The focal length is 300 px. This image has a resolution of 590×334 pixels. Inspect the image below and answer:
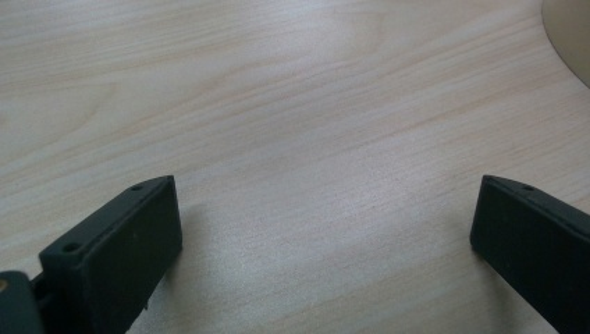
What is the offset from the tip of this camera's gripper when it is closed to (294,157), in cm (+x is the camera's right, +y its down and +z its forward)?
(-1.0, -1.1, 1.3)

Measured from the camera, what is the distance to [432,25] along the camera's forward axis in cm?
15.8

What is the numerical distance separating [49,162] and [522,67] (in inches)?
8.67

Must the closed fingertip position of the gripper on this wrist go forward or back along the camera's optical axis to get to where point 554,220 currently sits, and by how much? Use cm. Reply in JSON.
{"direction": "back", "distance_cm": 4.7}

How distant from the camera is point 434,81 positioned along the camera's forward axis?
143 millimetres

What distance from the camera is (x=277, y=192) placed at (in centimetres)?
12.1

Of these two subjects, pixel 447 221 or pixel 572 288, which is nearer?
pixel 572 288

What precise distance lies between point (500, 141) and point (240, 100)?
11.6cm

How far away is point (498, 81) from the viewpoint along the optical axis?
144mm

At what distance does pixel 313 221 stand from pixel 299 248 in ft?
0.037

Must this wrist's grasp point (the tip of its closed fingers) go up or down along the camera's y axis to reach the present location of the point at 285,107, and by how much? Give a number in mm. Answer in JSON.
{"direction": "up", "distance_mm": 34}

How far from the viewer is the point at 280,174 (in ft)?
0.405

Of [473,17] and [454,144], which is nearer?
[454,144]

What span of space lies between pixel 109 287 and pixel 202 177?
6.5cm

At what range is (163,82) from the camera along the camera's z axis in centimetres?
14.0

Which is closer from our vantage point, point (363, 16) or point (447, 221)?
point (447, 221)

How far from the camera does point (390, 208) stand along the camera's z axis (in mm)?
119

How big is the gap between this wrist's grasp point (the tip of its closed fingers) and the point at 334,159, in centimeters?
1.8

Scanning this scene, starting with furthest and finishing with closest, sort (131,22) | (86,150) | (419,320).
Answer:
(131,22) → (86,150) → (419,320)

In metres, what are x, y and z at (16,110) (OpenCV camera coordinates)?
(-0.123, -0.025, 0.133)

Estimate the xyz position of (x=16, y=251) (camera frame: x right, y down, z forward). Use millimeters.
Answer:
(-102, 31, 110)

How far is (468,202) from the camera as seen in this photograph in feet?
0.396

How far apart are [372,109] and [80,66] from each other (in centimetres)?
14.0

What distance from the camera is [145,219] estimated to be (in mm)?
73

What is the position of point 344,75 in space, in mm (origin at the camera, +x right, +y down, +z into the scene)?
(23, -43, 143)

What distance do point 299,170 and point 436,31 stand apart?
0.107 m

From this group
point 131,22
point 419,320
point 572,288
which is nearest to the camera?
point 572,288
